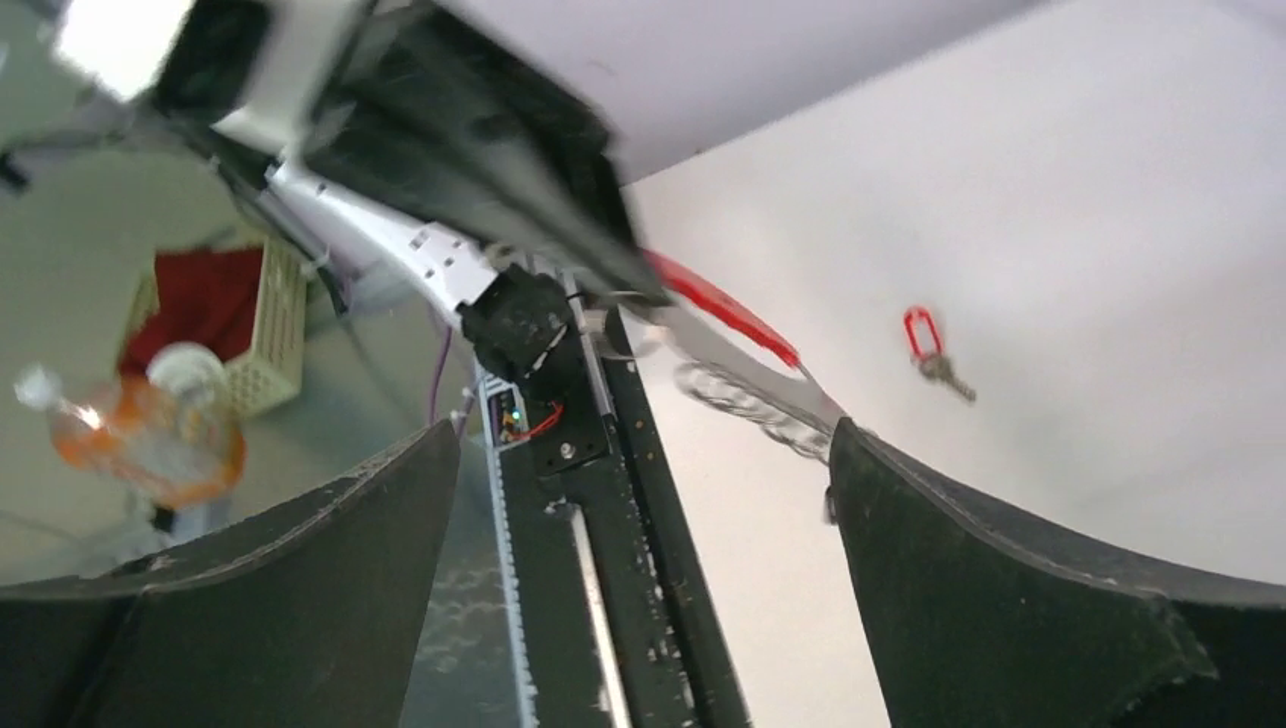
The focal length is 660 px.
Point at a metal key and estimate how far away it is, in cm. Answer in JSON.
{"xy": [934, 364], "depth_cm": 54.6}
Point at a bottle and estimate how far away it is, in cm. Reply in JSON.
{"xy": [158, 440], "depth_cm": 62.7}
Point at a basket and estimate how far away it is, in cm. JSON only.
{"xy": [266, 372], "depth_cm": 71.7}
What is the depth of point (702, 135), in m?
0.842
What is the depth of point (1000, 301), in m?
0.564
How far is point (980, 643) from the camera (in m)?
0.082
